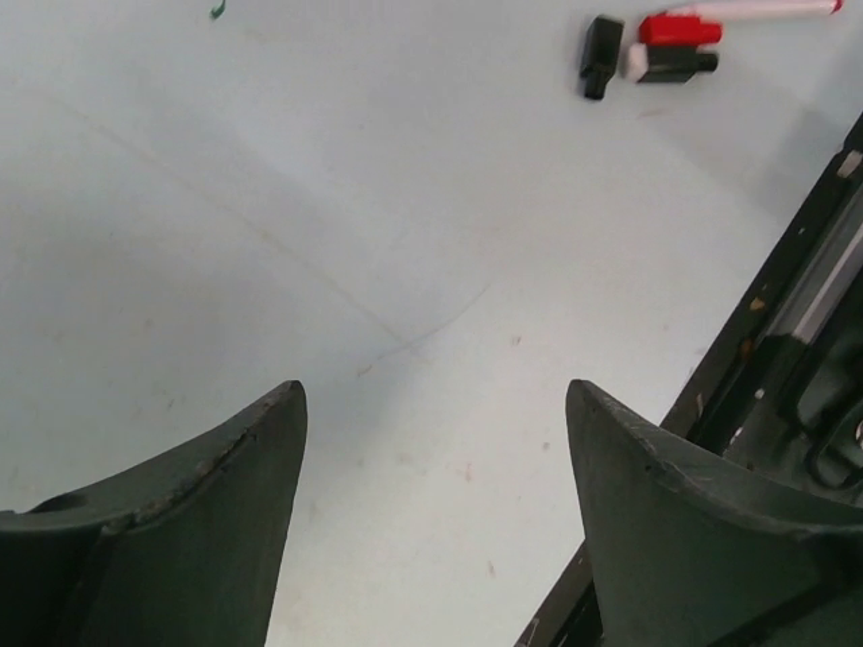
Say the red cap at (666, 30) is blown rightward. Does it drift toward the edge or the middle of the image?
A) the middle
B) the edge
B
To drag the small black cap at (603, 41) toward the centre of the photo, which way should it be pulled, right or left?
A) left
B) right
A
